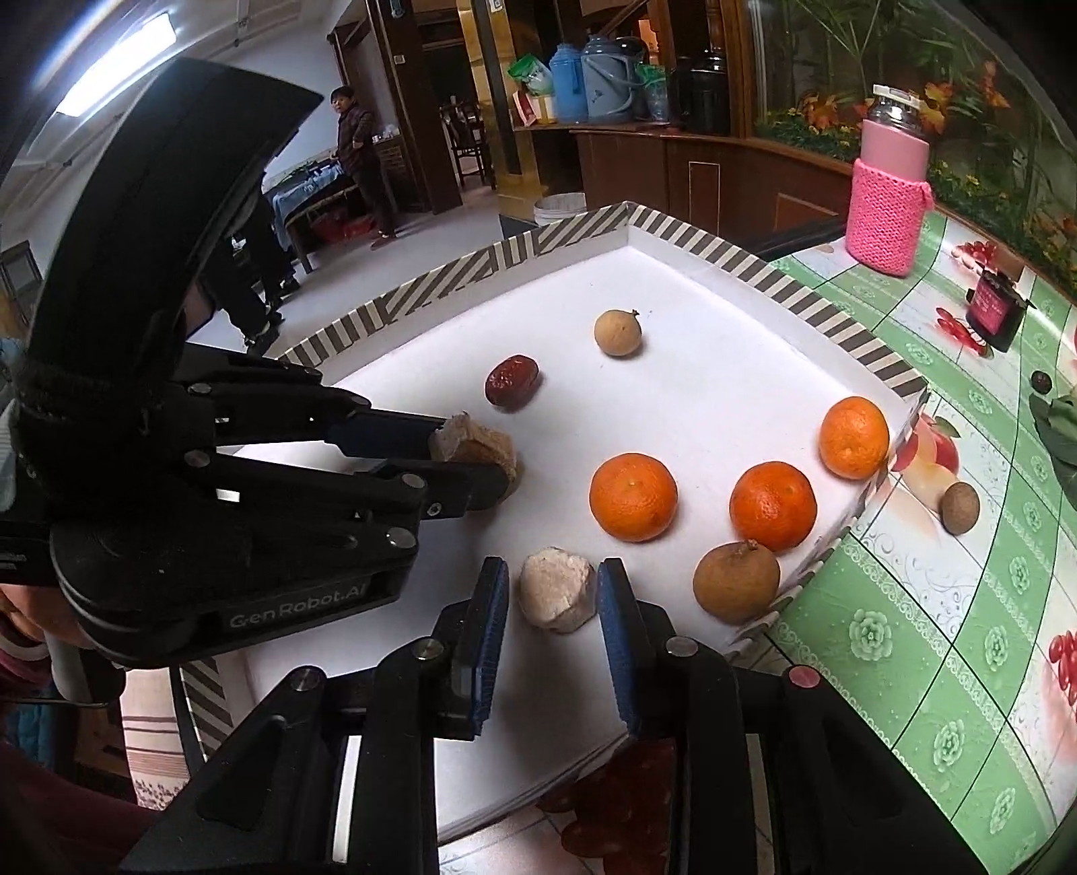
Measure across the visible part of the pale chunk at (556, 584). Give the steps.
Real size ≈ 2.7 cm
Opposite edges: (555, 632), (557, 548)
Apparent size = √((557 - 555)² + (632 - 548)²) = 84 px
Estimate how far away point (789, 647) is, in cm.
11.5
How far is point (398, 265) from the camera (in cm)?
230.1
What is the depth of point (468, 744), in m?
0.108
